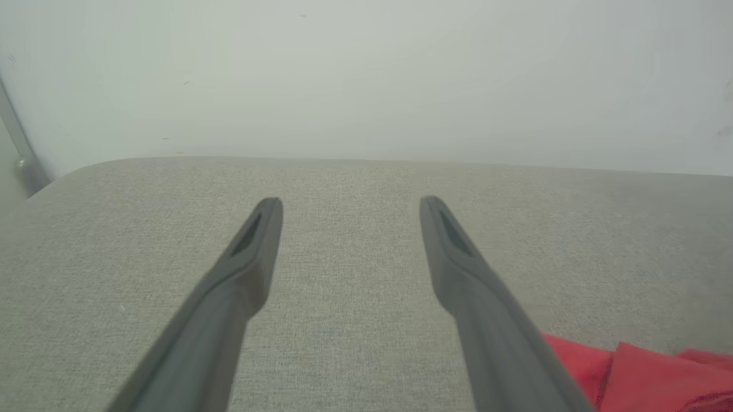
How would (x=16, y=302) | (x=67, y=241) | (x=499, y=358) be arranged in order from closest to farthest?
1. (x=499, y=358)
2. (x=16, y=302)
3. (x=67, y=241)

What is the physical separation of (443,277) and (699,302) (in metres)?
0.342

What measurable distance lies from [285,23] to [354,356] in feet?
1.700

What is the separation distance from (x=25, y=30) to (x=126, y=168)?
0.372 meters

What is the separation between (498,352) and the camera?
6.4cm

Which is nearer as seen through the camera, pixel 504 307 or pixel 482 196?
pixel 504 307

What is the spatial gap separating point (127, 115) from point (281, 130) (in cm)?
29.2

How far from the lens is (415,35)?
56.0cm

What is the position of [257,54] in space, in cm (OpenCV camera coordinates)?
(-18.7, -25.9, 57.5)

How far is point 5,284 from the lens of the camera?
272mm

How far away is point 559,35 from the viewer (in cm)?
56.6

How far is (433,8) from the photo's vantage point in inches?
21.17

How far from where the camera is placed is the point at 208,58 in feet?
1.895

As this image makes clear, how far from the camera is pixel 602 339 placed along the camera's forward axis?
25.8 centimetres

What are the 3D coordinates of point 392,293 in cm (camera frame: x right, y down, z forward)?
(2.0, 6.8, 28.1)

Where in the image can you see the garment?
(678, 393)

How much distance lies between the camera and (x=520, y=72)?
60.0cm

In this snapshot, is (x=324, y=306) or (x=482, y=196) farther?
(x=482, y=196)
